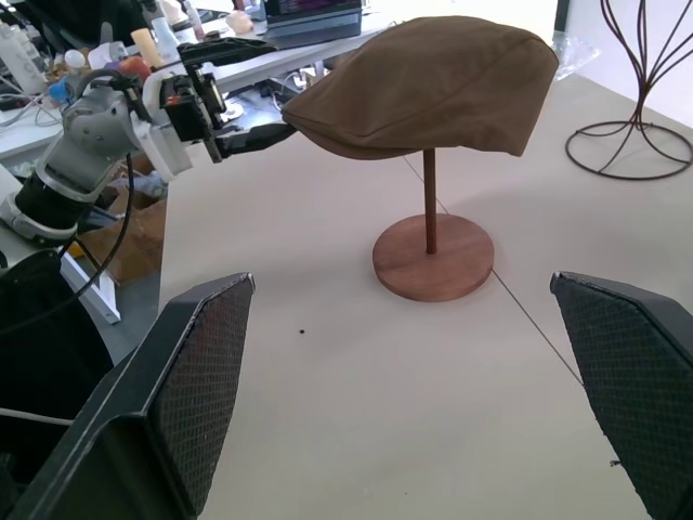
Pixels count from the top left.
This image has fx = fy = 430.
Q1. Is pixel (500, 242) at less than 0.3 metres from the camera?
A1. no

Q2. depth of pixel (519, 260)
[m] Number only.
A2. 0.488

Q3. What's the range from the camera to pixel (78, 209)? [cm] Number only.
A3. 42.3

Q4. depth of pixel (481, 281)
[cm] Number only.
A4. 46.9

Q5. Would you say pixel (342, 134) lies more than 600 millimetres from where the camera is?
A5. no

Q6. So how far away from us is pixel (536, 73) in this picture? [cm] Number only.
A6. 34.3

